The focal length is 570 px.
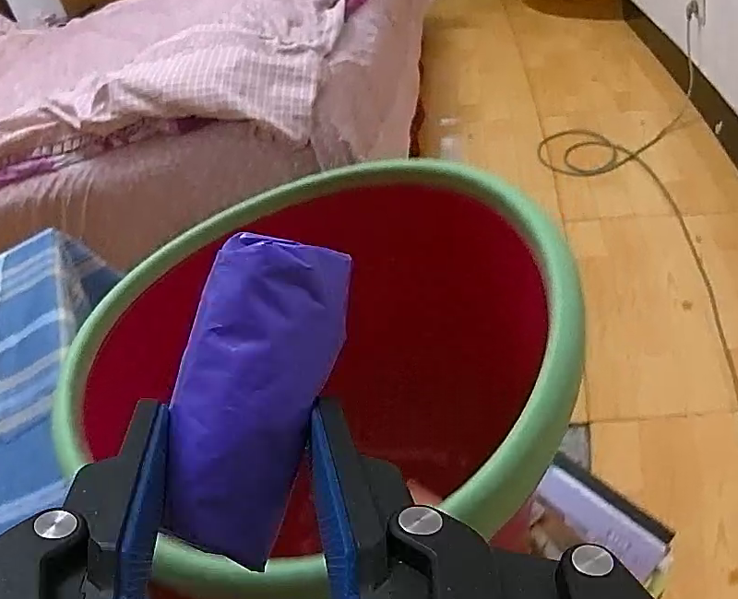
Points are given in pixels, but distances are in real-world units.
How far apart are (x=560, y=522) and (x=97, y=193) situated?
0.803 m

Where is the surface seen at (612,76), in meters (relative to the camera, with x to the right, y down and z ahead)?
(0.825, -0.693, 1.639)

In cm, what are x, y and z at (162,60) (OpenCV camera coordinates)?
(-30.4, -36.9, 77.7)

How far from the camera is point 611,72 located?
1.659m

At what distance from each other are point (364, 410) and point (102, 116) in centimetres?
66.5

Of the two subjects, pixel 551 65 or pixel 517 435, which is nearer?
pixel 517 435

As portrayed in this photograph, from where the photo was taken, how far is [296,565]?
0.171 metres

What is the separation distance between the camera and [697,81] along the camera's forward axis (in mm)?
1332

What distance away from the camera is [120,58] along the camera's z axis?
3.689 feet

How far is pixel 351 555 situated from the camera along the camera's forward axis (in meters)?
0.075

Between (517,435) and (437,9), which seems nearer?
(517,435)

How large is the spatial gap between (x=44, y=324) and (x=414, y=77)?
141.5 cm

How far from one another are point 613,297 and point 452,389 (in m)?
0.731

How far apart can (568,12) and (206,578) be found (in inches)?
97.36

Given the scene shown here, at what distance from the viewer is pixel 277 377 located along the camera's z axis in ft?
0.367

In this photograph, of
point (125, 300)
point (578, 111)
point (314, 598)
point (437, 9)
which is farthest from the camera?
point (437, 9)

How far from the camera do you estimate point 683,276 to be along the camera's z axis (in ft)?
3.210

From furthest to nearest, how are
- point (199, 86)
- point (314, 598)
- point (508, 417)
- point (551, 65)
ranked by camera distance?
point (551, 65), point (199, 86), point (508, 417), point (314, 598)

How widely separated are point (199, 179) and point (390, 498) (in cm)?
77.3

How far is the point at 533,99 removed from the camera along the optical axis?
162.4 cm

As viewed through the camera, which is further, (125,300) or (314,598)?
(125,300)

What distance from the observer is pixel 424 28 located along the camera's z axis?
7.576 ft

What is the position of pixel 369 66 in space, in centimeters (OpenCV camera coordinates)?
(1.3, -42.0, 98.1)
